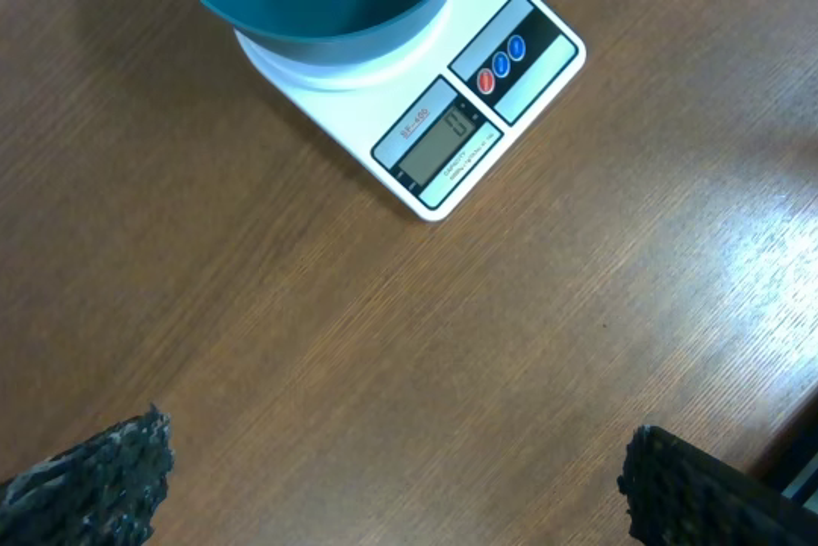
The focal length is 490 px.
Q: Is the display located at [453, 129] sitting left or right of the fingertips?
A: right
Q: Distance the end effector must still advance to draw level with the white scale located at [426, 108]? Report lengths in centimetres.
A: 25.2
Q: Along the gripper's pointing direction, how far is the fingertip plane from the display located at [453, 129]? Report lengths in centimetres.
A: 24.8
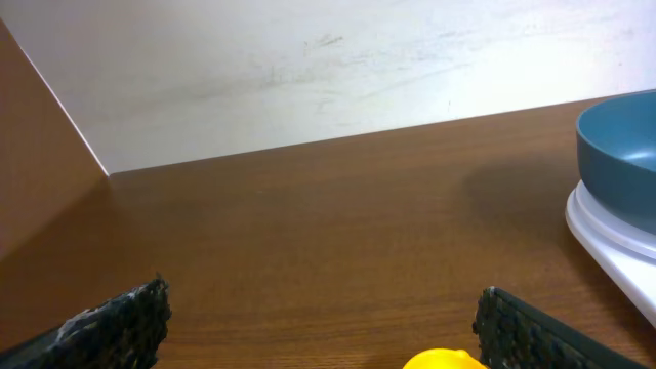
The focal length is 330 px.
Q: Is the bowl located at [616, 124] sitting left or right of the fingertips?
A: right
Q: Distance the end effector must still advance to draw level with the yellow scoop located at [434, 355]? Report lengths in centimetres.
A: 7.0
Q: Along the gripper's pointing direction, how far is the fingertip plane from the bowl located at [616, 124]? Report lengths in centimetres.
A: 23.6
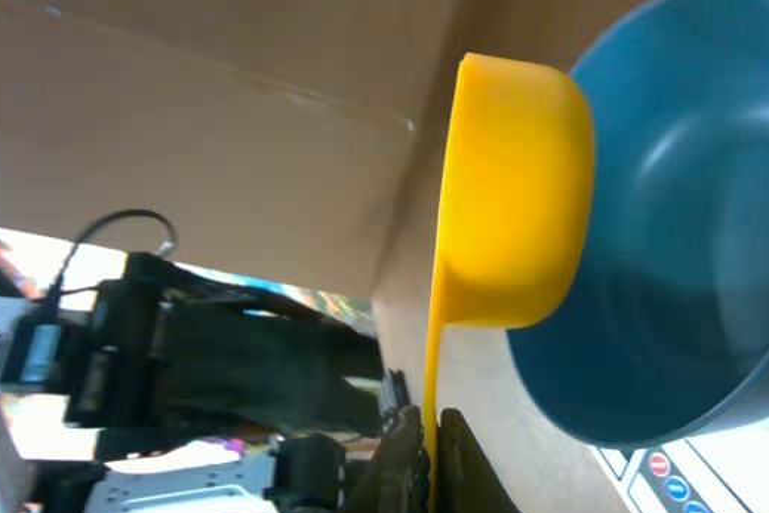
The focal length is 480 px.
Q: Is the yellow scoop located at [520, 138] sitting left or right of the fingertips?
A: right
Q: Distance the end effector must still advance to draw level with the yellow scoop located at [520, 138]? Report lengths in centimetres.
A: 2.6
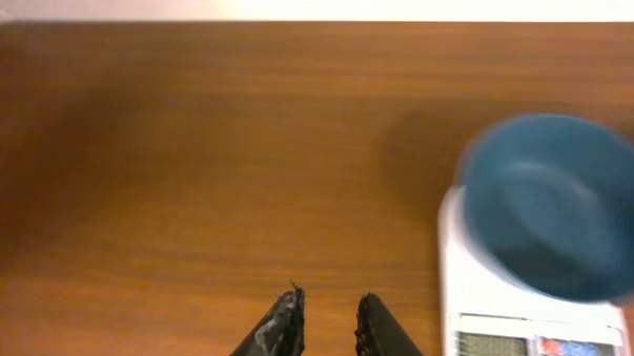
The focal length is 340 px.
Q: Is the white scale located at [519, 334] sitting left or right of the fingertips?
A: right
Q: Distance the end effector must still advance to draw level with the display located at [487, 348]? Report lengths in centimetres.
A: 14.4
